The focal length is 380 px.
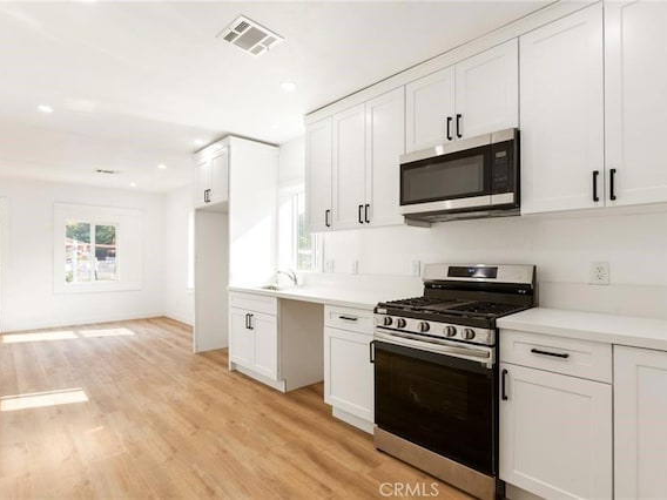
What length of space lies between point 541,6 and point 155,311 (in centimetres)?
787

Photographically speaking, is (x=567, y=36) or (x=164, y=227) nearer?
(x=567, y=36)

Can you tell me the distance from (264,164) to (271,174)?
0.14 meters

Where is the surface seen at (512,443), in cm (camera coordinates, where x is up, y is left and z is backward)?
(-94, -87, -183)

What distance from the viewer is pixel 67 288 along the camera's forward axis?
6.82 metres

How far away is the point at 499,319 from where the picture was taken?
187cm

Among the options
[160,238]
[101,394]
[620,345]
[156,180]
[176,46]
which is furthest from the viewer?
[160,238]

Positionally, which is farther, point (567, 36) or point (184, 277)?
point (184, 277)

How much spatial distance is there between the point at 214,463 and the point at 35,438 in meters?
1.37

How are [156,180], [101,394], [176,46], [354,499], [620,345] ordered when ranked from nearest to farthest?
[620,345] → [354,499] → [176,46] → [101,394] → [156,180]

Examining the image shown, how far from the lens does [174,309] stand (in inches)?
291

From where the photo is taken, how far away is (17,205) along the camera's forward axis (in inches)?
251

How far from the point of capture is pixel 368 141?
2.94 m

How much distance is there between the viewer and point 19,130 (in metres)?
4.01

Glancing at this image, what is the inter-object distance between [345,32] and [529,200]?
145 cm

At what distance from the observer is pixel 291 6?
2.01 m

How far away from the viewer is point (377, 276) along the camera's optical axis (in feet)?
10.7

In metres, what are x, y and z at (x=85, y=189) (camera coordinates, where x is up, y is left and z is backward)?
(1.13, 4.62, -7.02)

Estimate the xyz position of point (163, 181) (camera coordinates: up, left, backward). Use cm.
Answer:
(122, 301, -669)

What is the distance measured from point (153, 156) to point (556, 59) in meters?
4.75

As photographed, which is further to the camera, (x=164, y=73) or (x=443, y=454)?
(x=164, y=73)

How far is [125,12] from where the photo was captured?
2063mm

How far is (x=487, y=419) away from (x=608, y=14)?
2.05m
